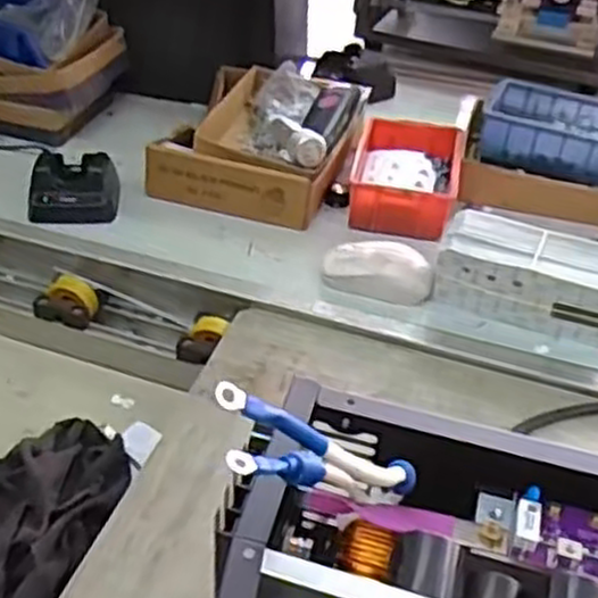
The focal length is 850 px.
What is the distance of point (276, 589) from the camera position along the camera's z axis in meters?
0.41

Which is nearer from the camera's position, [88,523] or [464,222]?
[88,523]

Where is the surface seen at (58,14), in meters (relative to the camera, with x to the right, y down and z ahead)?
(-0.261, -0.310, 0.908)

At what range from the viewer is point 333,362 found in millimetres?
691

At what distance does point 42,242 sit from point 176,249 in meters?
0.13

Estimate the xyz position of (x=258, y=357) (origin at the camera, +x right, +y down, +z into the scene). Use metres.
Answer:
(-0.033, 0.047, 0.687)

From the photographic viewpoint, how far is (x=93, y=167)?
2.670ft

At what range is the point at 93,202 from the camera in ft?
2.65

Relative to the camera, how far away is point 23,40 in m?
0.87

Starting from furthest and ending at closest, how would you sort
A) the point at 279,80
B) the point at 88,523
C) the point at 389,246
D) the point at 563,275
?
the point at 279,80 > the point at 389,246 > the point at 563,275 > the point at 88,523

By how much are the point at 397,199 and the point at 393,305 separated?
0.12 m

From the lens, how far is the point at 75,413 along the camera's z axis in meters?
0.73

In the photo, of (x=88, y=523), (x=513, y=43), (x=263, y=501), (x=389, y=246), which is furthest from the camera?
(x=513, y=43)

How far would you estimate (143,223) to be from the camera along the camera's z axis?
2.665 ft

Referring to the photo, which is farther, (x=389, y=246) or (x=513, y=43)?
(x=513, y=43)

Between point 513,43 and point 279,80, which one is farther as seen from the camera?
point 513,43

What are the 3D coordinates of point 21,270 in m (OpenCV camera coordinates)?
(-0.268, -0.028, 0.799)

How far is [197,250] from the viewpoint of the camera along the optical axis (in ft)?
2.62

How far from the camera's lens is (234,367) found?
67.8 cm

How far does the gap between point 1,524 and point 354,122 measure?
0.54 m

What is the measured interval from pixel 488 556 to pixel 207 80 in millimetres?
729

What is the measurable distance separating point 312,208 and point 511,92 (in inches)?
10.74

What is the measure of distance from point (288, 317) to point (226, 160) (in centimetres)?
20.0
